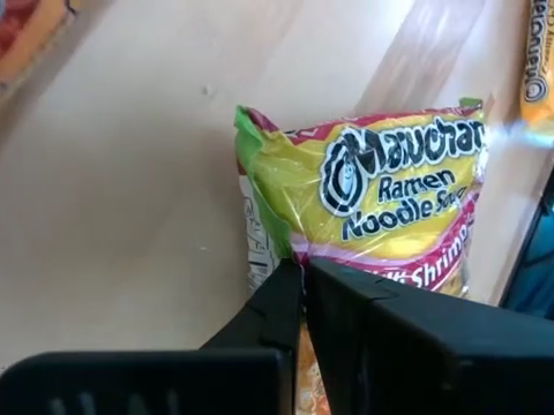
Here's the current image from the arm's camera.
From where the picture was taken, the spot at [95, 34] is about 8.5 cm away.
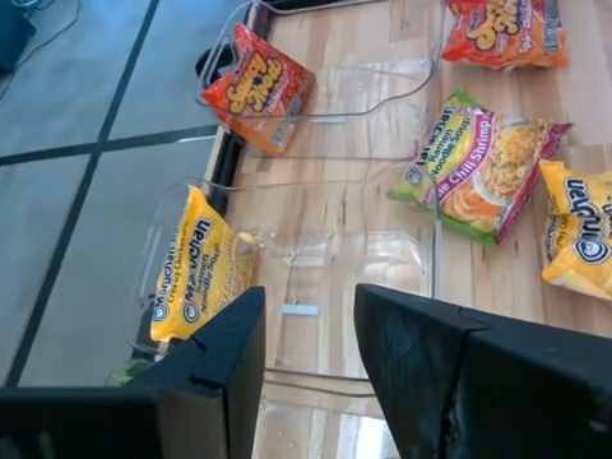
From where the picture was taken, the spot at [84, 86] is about 219.9 cm away.
